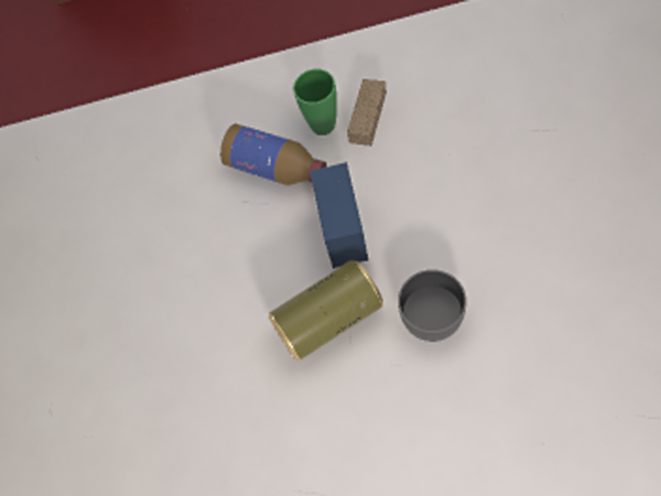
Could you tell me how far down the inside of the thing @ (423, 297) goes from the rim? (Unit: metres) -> 0.04
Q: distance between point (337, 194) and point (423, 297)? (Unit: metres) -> 0.16
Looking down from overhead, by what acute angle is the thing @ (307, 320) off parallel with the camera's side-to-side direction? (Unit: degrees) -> 33
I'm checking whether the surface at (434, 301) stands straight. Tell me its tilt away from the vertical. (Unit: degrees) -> 90
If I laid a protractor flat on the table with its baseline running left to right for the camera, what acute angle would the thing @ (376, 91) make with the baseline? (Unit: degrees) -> 75
